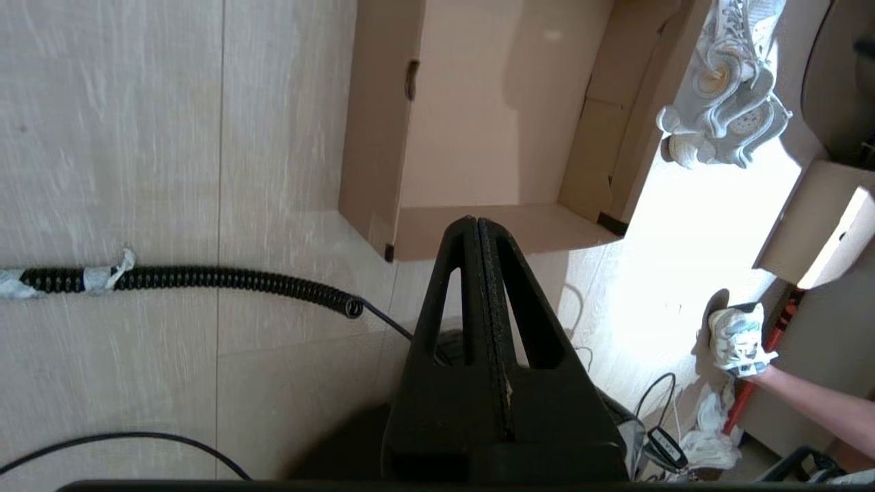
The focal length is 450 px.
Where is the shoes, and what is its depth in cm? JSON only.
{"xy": [724, 102], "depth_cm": 57.4}
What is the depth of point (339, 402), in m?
0.61
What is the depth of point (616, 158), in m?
0.55
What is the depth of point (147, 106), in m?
0.36
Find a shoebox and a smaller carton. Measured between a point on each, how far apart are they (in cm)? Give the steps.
Shoebox: pixel (478, 102), depth ≈ 50.8 cm
Smaller carton: pixel (813, 225), depth ≈ 105.4 cm
Difference in the image plane ≈ 86.5 cm
Depth difference = 105.4 - 50.8 = 54.6 cm
Distance = √(difference in the image plane² + depth difference²) = √(86.5² + 54.6²) = 102.3 cm
